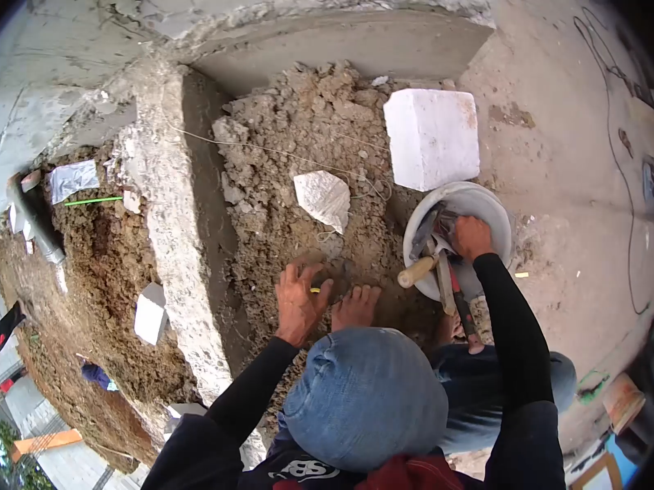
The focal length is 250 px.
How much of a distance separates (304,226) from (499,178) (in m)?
0.626

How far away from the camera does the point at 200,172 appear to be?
0.381m

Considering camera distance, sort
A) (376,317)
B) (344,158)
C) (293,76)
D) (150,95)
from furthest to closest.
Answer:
(376,317), (344,158), (293,76), (150,95)

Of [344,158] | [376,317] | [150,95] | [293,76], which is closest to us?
[150,95]

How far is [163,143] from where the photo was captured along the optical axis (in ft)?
1.093

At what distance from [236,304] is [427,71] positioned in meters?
0.667

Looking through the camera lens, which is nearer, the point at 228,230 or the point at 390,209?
the point at 228,230

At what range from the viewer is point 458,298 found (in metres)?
0.475

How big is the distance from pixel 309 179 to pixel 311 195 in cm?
3.1

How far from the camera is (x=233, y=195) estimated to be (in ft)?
1.500

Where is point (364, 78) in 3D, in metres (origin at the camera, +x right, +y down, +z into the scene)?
(0.093, -0.391, 0.488)

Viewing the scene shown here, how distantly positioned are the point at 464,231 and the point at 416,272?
0.150 metres

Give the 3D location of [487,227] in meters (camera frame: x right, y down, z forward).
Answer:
(0.355, -0.043, 0.471)

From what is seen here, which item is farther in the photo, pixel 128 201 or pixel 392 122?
pixel 128 201

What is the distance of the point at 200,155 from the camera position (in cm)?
37.9

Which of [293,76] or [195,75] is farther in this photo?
[293,76]

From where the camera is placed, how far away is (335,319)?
589mm

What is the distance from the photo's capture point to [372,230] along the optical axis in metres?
0.567

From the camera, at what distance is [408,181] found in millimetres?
482

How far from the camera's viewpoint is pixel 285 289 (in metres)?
0.464

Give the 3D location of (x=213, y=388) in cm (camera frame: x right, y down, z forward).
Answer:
(-25.4, 32.4, 45.9)

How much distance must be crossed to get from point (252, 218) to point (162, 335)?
0.561 meters

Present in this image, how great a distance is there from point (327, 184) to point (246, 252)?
213mm
